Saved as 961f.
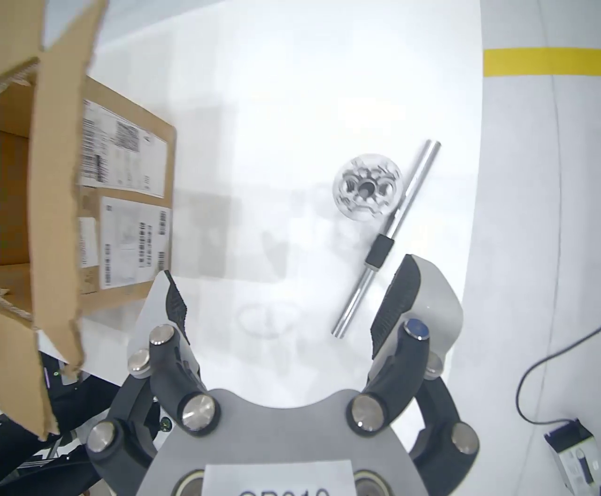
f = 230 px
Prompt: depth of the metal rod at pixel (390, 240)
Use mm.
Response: 233 mm

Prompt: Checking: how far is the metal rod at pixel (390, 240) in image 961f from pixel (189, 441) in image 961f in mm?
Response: 223 mm

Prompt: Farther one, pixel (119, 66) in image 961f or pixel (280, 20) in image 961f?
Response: Pixel (119, 66) in image 961f

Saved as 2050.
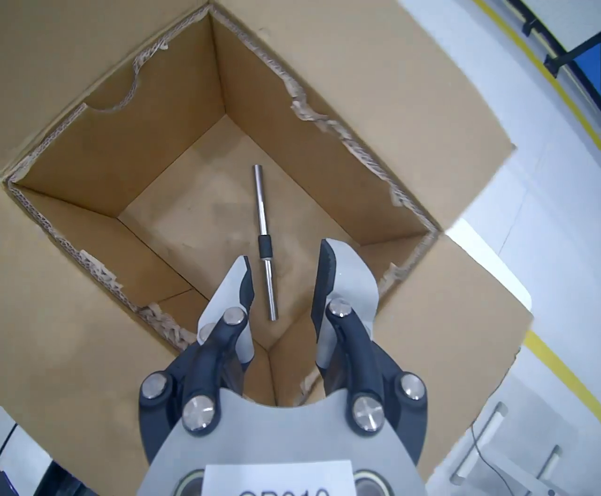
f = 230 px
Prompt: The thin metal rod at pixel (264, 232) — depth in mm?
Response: 333 mm

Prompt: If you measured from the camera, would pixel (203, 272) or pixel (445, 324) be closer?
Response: Pixel (445, 324)

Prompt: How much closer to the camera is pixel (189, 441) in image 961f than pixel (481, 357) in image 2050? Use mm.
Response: 146 mm

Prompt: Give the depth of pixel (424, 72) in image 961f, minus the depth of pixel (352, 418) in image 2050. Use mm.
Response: 169 mm

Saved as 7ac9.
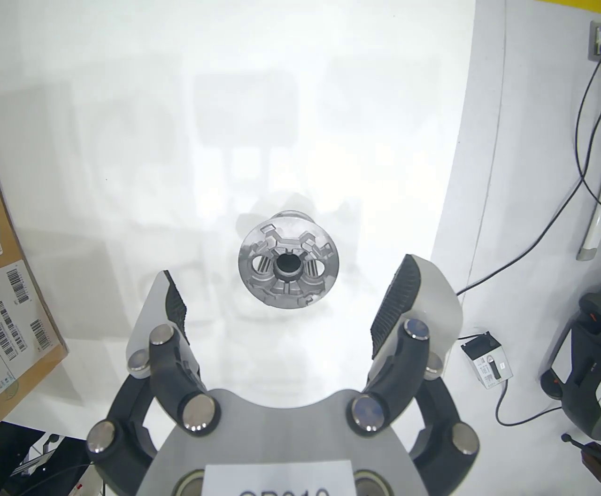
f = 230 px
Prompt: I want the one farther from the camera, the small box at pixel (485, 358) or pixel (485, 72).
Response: The small box at pixel (485, 358)

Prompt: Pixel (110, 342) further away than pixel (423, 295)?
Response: Yes

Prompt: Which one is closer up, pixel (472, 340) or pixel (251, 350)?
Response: Pixel (251, 350)

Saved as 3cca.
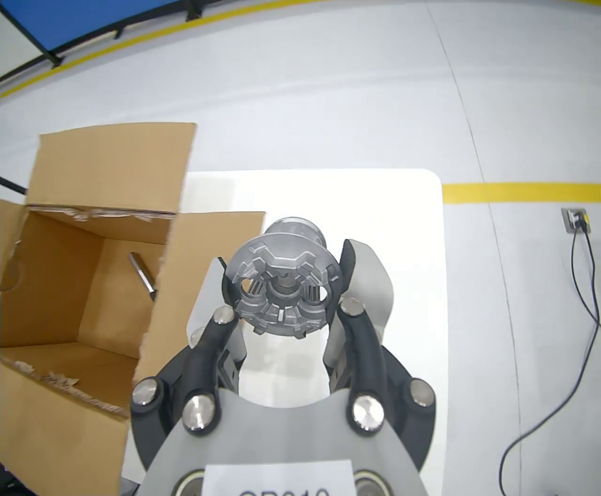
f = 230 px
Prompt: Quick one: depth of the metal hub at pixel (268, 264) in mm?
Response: 108 mm

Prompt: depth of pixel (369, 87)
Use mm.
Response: 1237 mm

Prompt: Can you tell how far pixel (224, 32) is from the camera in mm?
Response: 1567 mm

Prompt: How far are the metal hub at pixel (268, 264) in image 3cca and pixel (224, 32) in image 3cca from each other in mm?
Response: 2195 mm

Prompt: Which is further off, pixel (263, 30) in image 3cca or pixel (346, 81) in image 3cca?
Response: Pixel (263, 30) in image 3cca

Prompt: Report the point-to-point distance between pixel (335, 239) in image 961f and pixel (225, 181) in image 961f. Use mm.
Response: 167 mm

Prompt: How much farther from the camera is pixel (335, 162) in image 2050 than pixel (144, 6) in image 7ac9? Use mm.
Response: 113 mm

